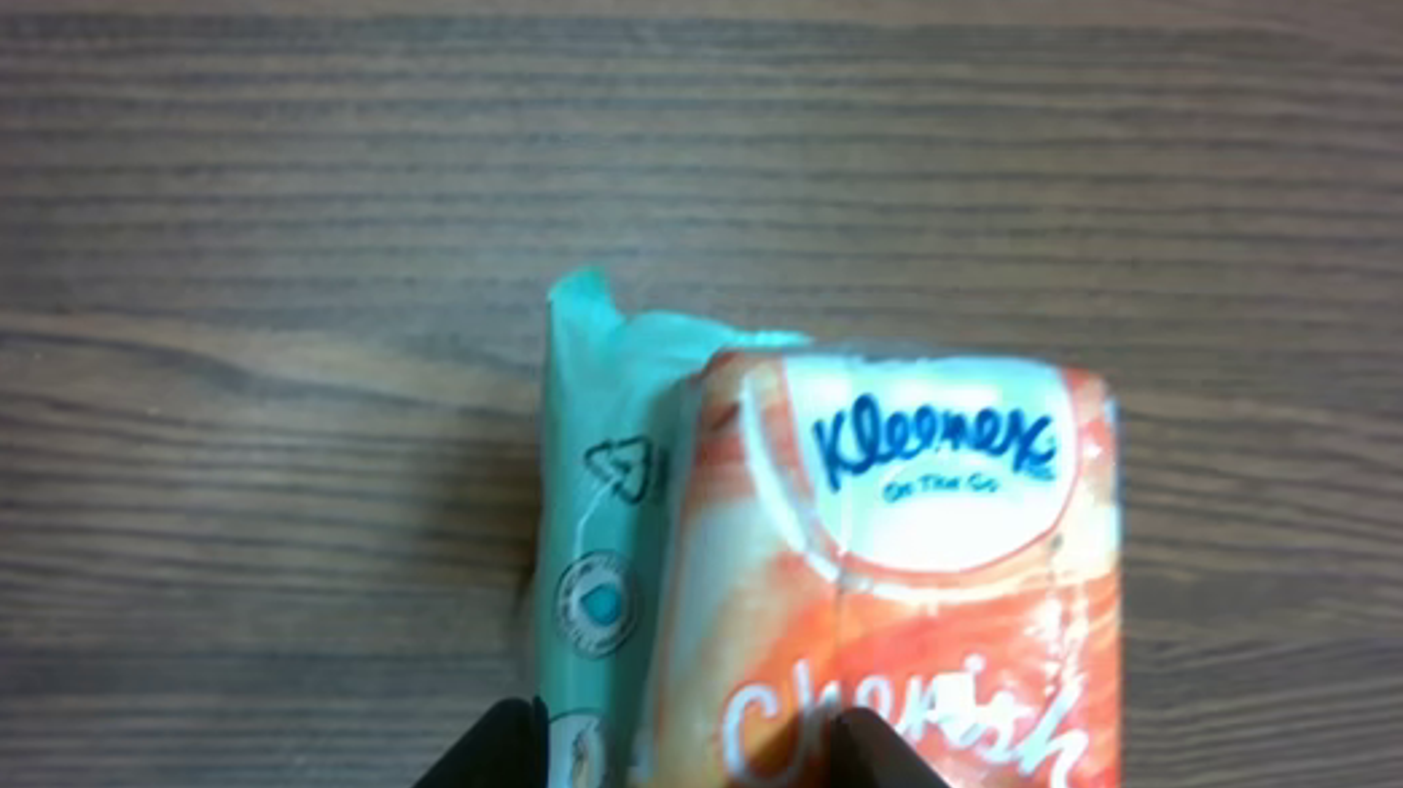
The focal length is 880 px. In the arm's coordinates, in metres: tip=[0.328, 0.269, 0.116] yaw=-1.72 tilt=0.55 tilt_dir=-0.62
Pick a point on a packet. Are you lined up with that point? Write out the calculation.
Packet: at (896, 555)
Going straight down, the gripper lands at: (692, 749)
Offset right in the picture ≈ 0.020 m
Offset up in the picture ≈ 0.021 m
Picture right, in the arm's axes = (cos(yaw), sin(yaw)) = (cos(-1.72), sin(-1.72)) = (-0.149, -0.989)
Picture up, in the arm's axes = (-sin(yaw), cos(yaw)) = (0.989, -0.149)
Move = offset right * picture right + offset up * picture up = 0.020 * (-0.149, -0.989) + 0.021 * (0.989, -0.149) = (0.018, -0.023) m
Goal = tip + move = (0.328, 0.269) + (0.018, -0.023) = (0.346, 0.246) m
Distance to move = sqrt(0.018^2 + (-0.023)^2) = 0.029 m
Lined up (within 0.02 m)? 0.029 >= 0.02, so no
